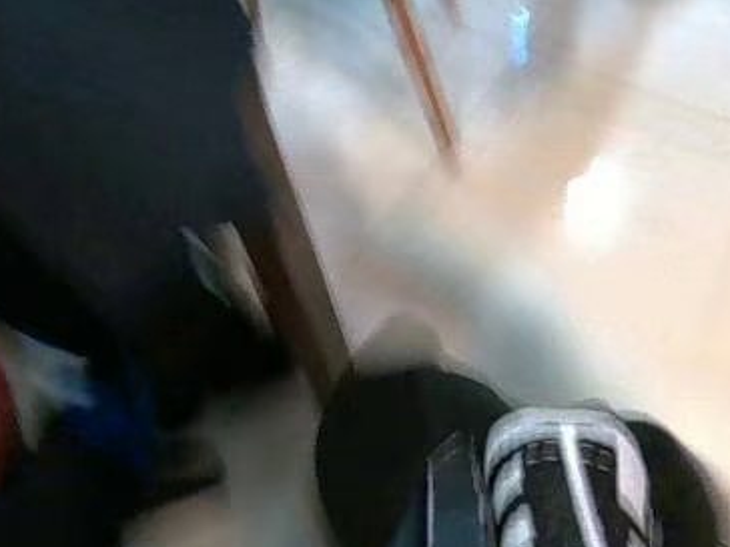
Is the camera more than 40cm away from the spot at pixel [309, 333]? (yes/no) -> yes
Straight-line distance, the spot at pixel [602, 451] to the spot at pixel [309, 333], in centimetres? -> 64cm
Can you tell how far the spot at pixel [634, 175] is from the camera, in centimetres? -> 103cm
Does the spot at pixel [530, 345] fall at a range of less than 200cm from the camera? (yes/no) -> yes
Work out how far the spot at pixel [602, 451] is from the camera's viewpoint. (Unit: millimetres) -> 87mm
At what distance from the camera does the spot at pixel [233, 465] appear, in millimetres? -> 914mm
